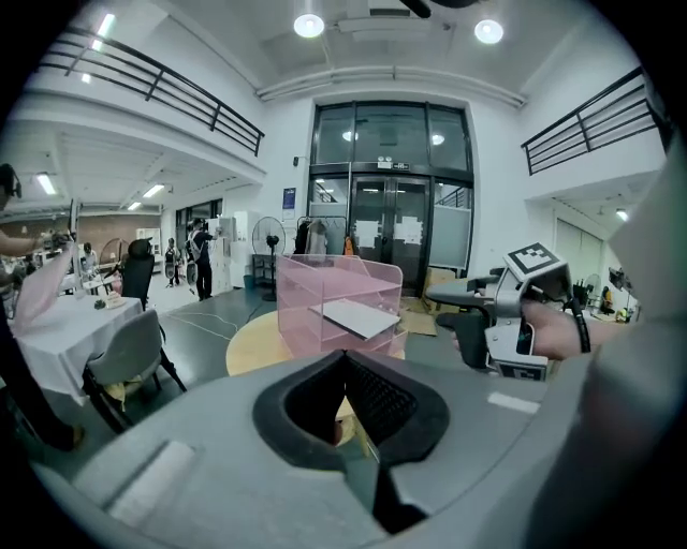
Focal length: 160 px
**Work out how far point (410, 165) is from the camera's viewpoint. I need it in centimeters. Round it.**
about 278 cm

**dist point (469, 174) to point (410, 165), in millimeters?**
about 1324 mm

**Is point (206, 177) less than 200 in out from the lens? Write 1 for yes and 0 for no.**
1

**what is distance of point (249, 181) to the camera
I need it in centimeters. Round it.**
about 306 cm

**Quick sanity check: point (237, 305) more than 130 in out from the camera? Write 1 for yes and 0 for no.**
0

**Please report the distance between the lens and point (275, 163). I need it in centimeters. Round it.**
about 306 cm

